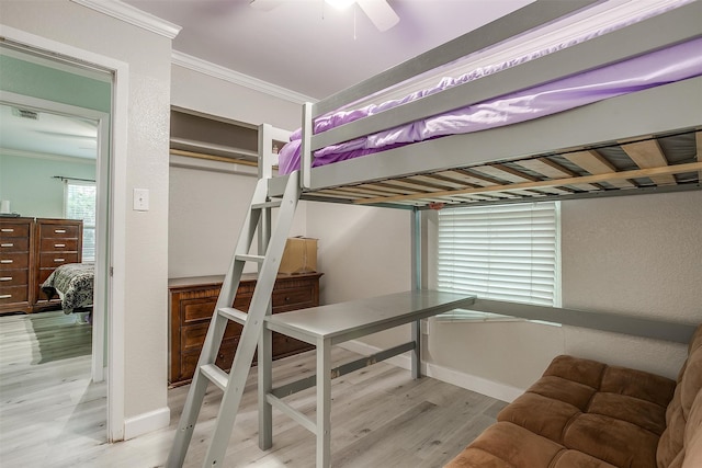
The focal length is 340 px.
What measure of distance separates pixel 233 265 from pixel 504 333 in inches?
73.8

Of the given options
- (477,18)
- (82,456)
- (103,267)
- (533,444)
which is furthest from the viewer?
(103,267)

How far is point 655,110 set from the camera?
76 centimetres

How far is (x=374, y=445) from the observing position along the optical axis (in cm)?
189

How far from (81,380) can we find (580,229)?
12.5 ft

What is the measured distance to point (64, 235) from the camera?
18.0 ft

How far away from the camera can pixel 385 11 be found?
1.78 metres

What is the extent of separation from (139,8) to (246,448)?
2.61 m

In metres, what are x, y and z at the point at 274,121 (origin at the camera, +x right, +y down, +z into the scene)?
(-0.73, -1.08, 3.25)

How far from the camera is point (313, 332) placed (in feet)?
4.91

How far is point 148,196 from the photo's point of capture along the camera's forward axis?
2041 millimetres

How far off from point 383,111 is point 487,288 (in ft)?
5.69

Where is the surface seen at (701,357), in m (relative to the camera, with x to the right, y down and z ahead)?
(1.20, 0.43, 1.17)

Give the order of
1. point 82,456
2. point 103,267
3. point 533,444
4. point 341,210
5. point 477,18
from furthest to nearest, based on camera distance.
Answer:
point 341,210, point 103,267, point 477,18, point 82,456, point 533,444

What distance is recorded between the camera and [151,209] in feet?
6.76

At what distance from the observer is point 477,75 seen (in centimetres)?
112

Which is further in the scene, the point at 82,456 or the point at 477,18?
the point at 477,18

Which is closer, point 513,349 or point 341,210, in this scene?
point 513,349

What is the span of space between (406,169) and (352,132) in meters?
0.30

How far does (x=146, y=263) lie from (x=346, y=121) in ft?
4.86

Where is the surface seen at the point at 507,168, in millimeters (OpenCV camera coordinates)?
(594, -250, 1296)

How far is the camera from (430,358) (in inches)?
110

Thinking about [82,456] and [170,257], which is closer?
[82,456]
